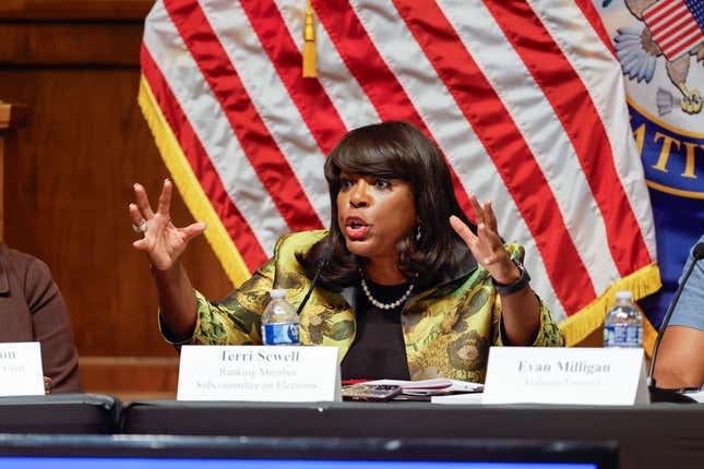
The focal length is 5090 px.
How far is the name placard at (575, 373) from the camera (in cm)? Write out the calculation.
Opposite edges: (485, 376), (646, 378)
Physical span across the line of sight ≈ 26.6 cm
Span in pixels = sqrt((646 - 485)^2 + (378 - 376)^2) = 161 px
Depth = focal length * physical span / span in pixels = 5090 * 26.6 / 161 = 841.0 cm
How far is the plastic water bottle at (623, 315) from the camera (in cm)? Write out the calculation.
Opposite edges: (623, 290), (623, 347)
Physical span across the line of sight ≈ 10.1 cm
Span in pixels = 347 - 290 = 57 px
Depth = focal length * physical span / span in pixels = 5090 * 10.1 / 57 = 901.9 cm
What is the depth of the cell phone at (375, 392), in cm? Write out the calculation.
Opposite edges: (341, 391), (400, 393)
Physical span across the line of sight ≈ 10.3 cm
Span in pixels = sqrt((400 - 341)^2 + (393 - 391)^2) = 59 px
Depth = focal length * physical span / span in pixels = 5090 * 10.3 / 59 = 888.6 cm
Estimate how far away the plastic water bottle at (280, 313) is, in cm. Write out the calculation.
Opposite edges: (280, 288), (280, 345)
Physical span across the line of sight ≈ 10.2 cm
Span in pixels = 345 - 288 = 57 px
Depth = focal length * physical span / span in pixels = 5090 * 10.2 / 57 = 910.8 cm
